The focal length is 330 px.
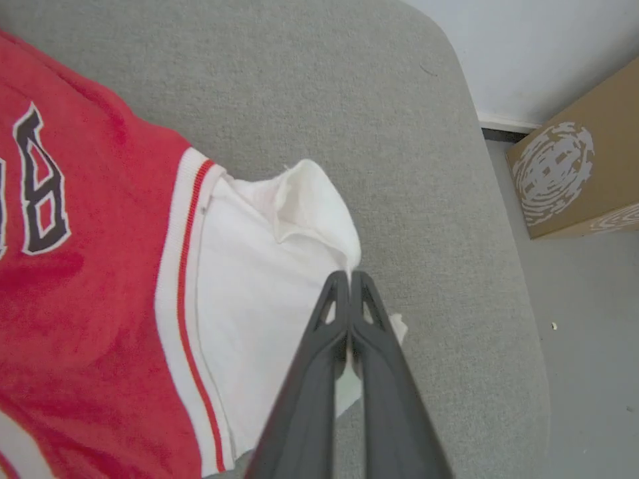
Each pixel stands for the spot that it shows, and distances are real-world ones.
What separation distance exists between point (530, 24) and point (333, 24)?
38.8 centimetres

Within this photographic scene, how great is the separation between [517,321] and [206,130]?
26.9 cm

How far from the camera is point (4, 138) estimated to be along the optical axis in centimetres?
17.0

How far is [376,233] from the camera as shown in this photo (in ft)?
0.751

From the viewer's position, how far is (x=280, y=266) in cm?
17.0

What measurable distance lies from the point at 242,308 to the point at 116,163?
10.1 centimetres

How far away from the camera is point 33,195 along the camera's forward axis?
168 mm

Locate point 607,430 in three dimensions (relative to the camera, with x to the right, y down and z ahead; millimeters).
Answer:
(573, 384, 594)

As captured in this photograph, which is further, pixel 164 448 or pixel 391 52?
pixel 391 52

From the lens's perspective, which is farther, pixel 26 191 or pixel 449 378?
pixel 449 378

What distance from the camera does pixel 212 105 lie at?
0.227 meters

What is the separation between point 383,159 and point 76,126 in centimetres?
19.1

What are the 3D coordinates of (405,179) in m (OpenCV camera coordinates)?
(0.067, -0.047, 0.255)

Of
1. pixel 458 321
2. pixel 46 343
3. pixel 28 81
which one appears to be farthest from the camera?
pixel 458 321

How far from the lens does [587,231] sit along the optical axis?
0.681m

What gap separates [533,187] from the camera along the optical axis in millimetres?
699

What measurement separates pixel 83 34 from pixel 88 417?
0.230 meters

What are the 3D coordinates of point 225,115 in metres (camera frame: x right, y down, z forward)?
(-0.063, -0.084, 0.227)

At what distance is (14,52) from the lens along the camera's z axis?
179 millimetres

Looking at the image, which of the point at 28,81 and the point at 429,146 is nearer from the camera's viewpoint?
the point at 28,81

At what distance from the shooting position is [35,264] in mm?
160

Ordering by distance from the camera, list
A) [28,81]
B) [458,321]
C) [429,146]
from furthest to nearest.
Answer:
[429,146], [458,321], [28,81]

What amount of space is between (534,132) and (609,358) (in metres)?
0.524
